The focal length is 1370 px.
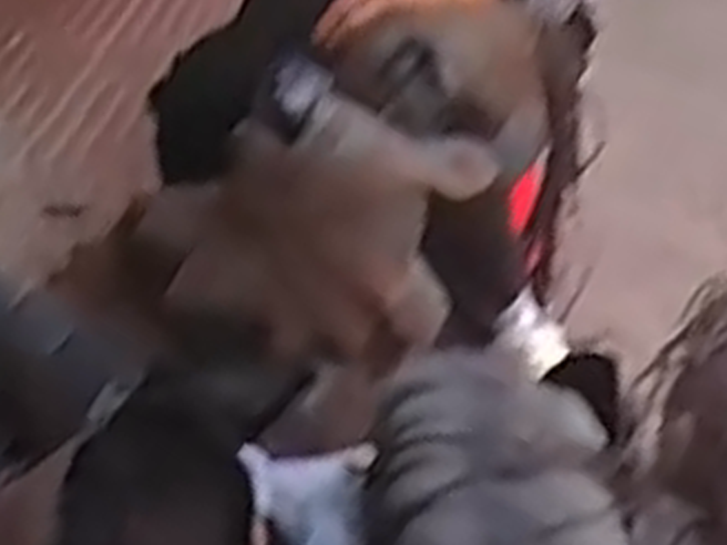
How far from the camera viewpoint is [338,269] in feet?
3.442

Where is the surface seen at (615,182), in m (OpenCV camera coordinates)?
(0.309, -0.109, 1.781)

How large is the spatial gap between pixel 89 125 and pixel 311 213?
970 mm

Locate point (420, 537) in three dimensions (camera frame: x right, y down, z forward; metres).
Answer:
(0.039, 0.182, 0.946)

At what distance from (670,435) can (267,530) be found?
0.380 metres

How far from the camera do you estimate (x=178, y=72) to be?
1.317m

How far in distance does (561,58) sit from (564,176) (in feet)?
0.480

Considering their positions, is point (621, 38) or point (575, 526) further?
point (621, 38)

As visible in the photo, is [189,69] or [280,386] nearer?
[280,386]

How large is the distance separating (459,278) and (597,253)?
1.427 ft

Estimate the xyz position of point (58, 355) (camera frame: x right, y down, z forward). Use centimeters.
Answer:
(-26.8, 7.2, 118.8)

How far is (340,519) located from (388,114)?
329mm

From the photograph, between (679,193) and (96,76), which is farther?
(96,76)

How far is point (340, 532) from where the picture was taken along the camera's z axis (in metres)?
1.019

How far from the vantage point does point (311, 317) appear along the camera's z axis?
1067mm

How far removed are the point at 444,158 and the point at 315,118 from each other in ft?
0.362

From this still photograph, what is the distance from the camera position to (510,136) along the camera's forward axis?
3.846 ft

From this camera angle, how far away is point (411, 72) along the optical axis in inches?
44.08

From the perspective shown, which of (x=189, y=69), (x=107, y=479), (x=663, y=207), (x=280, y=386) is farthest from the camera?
(x=663, y=207)

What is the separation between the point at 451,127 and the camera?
3.648 feet

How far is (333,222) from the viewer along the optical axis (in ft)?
3.421

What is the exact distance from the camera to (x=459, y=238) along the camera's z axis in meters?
1.269

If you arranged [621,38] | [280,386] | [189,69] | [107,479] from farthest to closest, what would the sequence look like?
[621,38] > [189,69] > [280,386] > [107,479]
